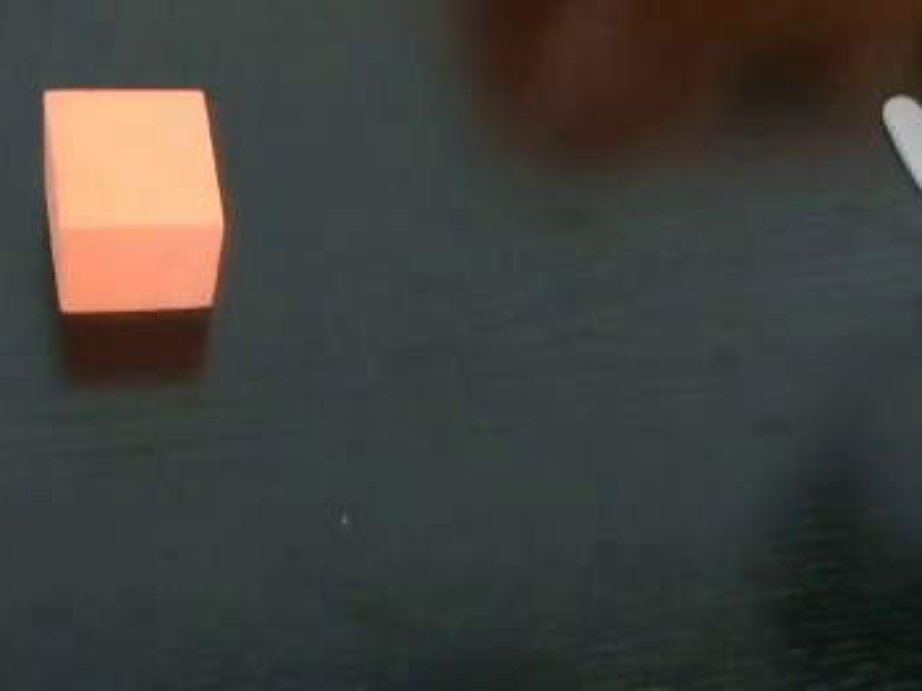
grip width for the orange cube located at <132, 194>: 3.8 cm
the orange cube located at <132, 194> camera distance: 35.4 cm
